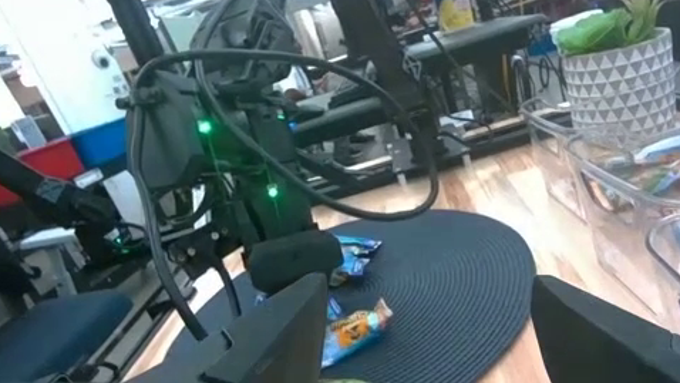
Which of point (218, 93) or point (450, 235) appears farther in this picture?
point (450, 235)

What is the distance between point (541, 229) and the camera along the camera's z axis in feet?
1.51

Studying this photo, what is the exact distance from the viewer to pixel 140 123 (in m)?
0.32

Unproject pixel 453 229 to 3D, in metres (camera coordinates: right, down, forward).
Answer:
(0.131, 0.045, 0.523)

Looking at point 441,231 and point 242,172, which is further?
point 441,231

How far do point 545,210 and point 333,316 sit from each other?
0.869 feet

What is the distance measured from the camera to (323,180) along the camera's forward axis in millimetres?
803

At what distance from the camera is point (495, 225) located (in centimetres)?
49.9

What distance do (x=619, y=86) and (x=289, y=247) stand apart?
0.45 metres

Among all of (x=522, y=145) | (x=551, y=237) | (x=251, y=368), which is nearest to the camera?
(x=251, y=368)

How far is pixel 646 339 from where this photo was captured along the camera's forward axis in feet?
0.22

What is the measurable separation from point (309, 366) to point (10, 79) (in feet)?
14.18

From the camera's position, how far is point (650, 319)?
297 millimetres

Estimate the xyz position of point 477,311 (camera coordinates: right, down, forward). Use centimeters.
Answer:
(11.5, 10.0, 37.4)

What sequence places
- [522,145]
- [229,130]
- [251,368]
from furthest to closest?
[522,145]
[229,130]
[251,368]

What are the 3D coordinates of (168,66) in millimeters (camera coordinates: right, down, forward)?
(-111, -81, 317)

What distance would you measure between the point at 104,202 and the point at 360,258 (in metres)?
0.61

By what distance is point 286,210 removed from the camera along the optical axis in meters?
0.33

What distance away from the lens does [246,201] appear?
334 mm

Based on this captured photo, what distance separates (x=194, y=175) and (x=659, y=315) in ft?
1.09

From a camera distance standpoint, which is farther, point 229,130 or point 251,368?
point 229,130

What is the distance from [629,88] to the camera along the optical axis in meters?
0.52
